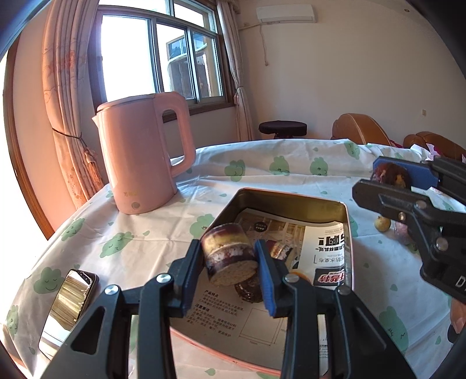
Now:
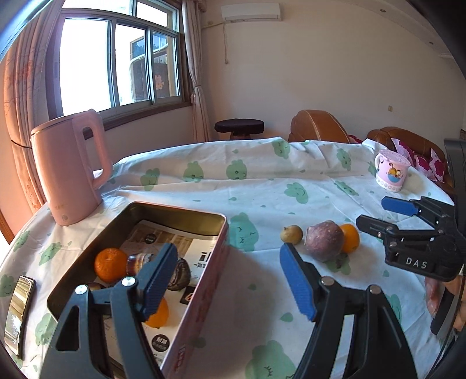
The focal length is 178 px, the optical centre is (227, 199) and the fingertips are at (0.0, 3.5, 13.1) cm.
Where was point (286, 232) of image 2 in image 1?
[380, 220]
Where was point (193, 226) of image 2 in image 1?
[303, 214]
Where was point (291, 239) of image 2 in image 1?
[384, 226]
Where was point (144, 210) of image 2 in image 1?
[252, 197]
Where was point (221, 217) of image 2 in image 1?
[340, 205]
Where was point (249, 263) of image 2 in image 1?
[358, 246]
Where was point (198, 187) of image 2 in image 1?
[288, 181]
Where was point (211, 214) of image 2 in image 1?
[330, 201]
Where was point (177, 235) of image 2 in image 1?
[288, 223]
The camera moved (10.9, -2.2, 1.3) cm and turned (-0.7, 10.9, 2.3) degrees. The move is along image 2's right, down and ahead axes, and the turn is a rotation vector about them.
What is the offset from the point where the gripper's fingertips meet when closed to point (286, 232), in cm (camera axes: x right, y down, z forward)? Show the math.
Match in image 1: (380, 220)
Lens distortion: too large to triangulate
Estimated depth ≈ 21.1 cm
Right of the camera ≈ 7.2 cm
Down from the camera ≈ 4.1 cm
Offset = (right, down, depth) − fingertips = (7.2, 4.1, 21.1) − (0.0, 3.5, 13.1) = (7.2, 0.6, 8.0) cm
Would the fingertips close on that exact spot? no
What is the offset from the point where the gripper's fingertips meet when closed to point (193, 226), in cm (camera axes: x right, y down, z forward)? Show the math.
Match in image 1: (303, 214)
Lens distortion: too large to triangulate
Estimated depth ≈ 22.8 cm
Right of the camera = (x − centre x) × depth / focal length = (193 − 227) × 22.8 / 178 = -4.4 cm
Down from the camera = (y − centre y) × depth / focal length = (226 − 199) × 22.8 / 178 = 3.5 cm
Offset = (right, down, depth) − fingertips = (-4.4, 3.5, 22.8) − (0.0, 3.5, 13.1) = (-4.4, 0.0, 9.7) cm
Would the fingertips close on that exact spot? no
